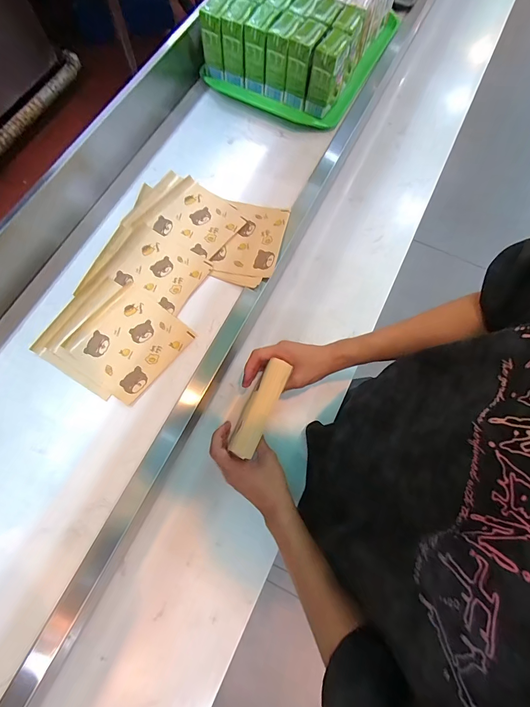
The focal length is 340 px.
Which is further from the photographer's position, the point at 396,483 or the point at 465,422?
the point at 396,483

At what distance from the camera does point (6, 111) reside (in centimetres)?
147.4

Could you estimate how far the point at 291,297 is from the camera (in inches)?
25.34

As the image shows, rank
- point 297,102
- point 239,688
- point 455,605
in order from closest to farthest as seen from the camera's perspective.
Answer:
point 455,605 → point 297,102 → point 239,688

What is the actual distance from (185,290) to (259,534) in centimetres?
41.1

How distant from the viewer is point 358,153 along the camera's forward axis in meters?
0.768

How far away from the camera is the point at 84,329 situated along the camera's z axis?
1.665 feet

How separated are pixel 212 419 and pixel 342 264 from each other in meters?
0.409

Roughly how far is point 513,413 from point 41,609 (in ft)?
1.741

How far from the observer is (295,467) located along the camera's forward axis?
0.562 m

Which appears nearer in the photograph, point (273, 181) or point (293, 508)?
point (293, 508)

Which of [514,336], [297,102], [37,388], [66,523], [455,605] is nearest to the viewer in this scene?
[455,605]

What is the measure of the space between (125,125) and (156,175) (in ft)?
0.460

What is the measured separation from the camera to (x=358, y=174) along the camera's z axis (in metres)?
0.751

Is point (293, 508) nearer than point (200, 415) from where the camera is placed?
Yes

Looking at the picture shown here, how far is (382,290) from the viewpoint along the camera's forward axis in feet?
2.241

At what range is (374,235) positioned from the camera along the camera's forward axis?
721mm

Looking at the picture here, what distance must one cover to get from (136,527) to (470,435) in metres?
0.491

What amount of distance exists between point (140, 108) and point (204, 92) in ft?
0.424

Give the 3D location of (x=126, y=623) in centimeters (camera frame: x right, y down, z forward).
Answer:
(-20.2, 39.4, 49.2)

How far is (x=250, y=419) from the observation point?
46.4 centimetres

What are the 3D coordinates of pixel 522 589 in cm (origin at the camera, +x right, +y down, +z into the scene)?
(13.0, 11.9, 17.0)

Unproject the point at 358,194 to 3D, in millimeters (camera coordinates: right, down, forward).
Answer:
(208, -351, 745)
